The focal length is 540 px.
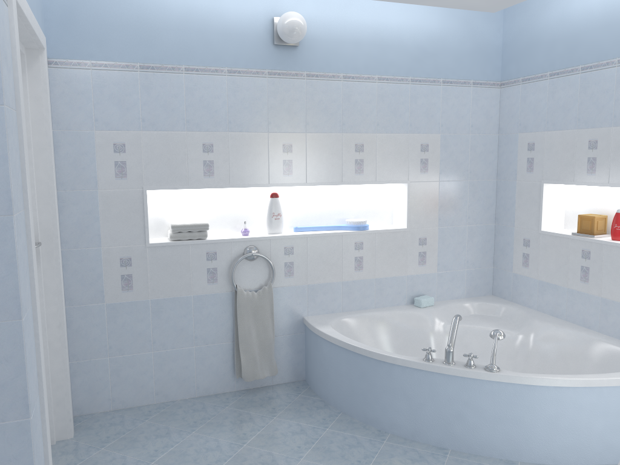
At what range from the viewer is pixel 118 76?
3.03m

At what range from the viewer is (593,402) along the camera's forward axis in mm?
2592

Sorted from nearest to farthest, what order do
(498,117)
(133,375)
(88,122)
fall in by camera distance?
(88,122) < (133,375) < (498,117)

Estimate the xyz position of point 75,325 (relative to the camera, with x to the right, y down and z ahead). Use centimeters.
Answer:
(-136, 54, 312)

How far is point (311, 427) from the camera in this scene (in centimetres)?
302

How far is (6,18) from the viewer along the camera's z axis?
1731 millimetres

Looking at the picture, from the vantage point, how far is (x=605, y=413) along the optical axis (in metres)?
2.60

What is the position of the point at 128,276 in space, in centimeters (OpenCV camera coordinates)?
(-108, 26, 319)

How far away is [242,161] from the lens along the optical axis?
3.34 metres

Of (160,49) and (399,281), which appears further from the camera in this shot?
(399,281)

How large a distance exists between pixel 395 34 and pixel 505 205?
147 centimetres

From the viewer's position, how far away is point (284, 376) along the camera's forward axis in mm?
3619

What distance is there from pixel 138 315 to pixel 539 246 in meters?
2.66

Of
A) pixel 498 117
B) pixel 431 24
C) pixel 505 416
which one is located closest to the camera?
pixel 505 416

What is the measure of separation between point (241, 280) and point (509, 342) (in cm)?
181

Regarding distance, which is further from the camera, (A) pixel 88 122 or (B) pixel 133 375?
(B) pixel 133 375

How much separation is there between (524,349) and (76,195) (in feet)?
9.47

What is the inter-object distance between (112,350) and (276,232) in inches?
48.7

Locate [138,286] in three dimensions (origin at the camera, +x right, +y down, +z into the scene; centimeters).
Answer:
(-102, 32, 321)

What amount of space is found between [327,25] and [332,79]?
33cm

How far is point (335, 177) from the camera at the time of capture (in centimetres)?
357

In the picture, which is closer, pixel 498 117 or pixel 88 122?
pixel 88 122

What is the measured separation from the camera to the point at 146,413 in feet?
10.5
